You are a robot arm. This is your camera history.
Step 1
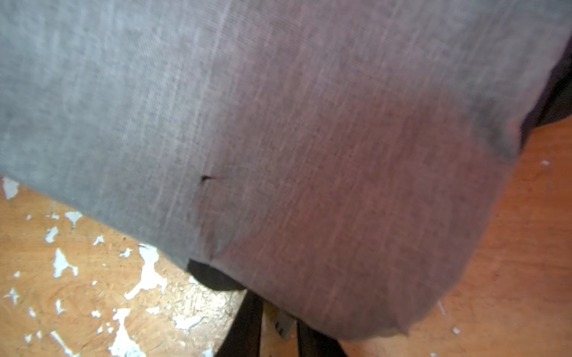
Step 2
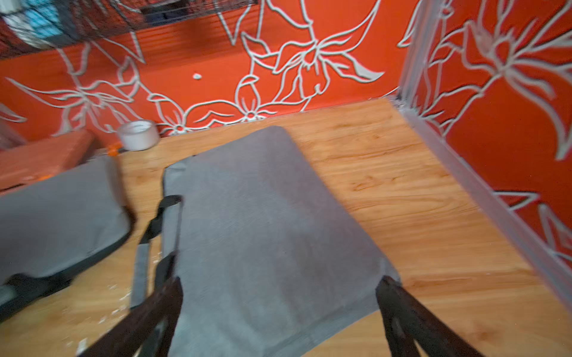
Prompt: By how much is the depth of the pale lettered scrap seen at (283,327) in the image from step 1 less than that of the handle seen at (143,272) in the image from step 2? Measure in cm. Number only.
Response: 25.1

